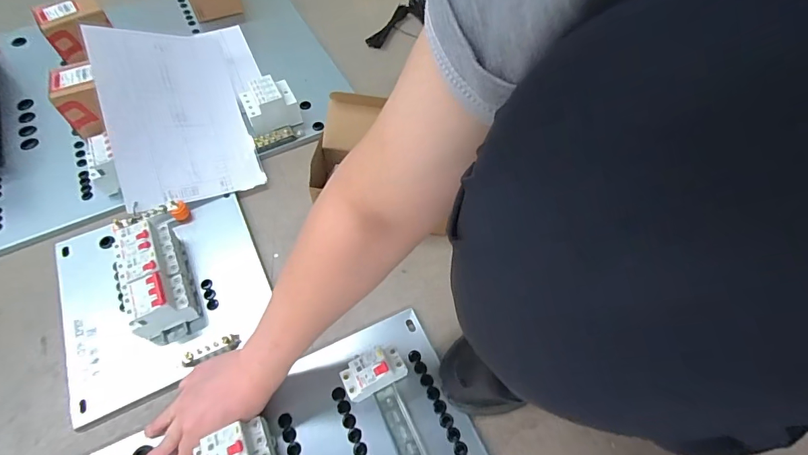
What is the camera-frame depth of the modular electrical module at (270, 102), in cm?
77.1
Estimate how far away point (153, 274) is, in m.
0.56
